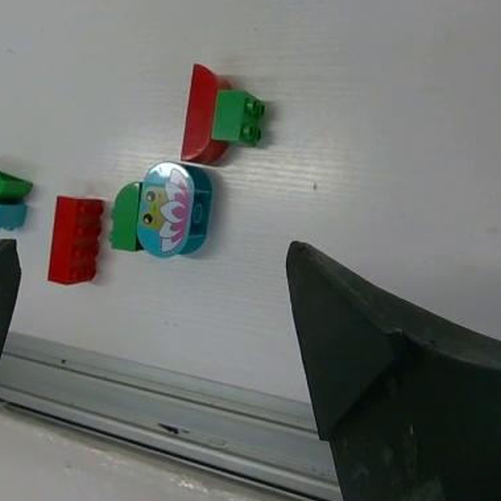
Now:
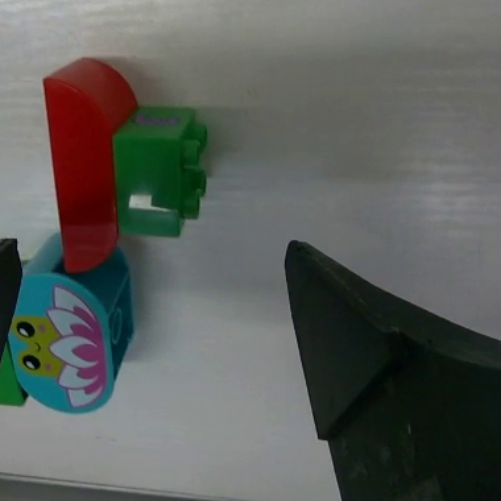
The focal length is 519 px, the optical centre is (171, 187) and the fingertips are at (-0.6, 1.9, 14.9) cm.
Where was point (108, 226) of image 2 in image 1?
[206, 136]
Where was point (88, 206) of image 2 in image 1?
[199, 125]
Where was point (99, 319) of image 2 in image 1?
[190, 192]
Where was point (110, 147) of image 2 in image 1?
[216, 95]
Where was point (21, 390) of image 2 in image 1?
[137, 241]
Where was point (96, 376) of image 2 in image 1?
[180, 229]
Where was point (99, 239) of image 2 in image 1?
[199, 144]
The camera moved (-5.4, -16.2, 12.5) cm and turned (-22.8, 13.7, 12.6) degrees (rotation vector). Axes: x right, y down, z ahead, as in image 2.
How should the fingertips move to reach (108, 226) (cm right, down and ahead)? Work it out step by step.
Same point in image 1: (206, 136)
Lens distortion: small
Without the rotation = (206, 136) rotated by (22.8, -13.7, -12.6) degrees = (37, -89)
Disparity in y = -89 - 226 = -315 px
Pixels from centre = -89 - 187 = -276 px
Depth = (focal length * move down - pixels from centre * move ahead) / disparity = (519 * (-16.2) - (-276) * 12.5) / (-315) = (-8407.8 - (-3450)) / (-315) = -4957.8 / (-315) = 15.7 cm
Right of the camera = (x - centre x) * depth / focal length = (108 - 171) * 15.7 / 519 = -1.9 cm
Down from the camera = (y - centre y) * depth / focal length = (226 - 187) * 15.7 / 519 = 1.2 cm
From the fingertips = (right, down, depth) - fingertips = (-1.9, 1.2, 15.7) - (-0.6, 1.9, 14.9) = (-1.3, -0.7, 0.8) cm
If I closed now, would that point be between the fingertips? maybe
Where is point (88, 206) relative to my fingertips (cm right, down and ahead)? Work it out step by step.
Same point in image 1: (199, 125)
Lens distortion: small
Without the rotation = (199, 125) rotated by (22.8, -13.7, -12.6) degrees = (26, -102)
Disparity in y = -102 - 206 = -308 px
Pixels from centre = -102 - 187 = -289 px
Depth = (focal length * move down - pixels from centre * move ahead) / disparity = (519 * (-16.2) - (-289) * 12.5) / (-308) = (-8407.8 - (-3612.5)) / (-308) = -4795.3 / (-308) = 15.6 cm
Right of the camera = (x - centre x) * depth / focal length = (88 - 171) * 15.6 / 519 = -2.5 cm
Down from the camera = (y - centre y) * depth / focal length = (206 - 187) * 15.6 / 519 = 0.6 cm
From the fingertips = (right, down, depth) - fingertips = (-2.5, 0.6, 15.6) - (-0.6, 1.9, 14.9) = (-1.9, -1.3, 0.7) cm
If I closed now, would that point be between the fingertips? maybe
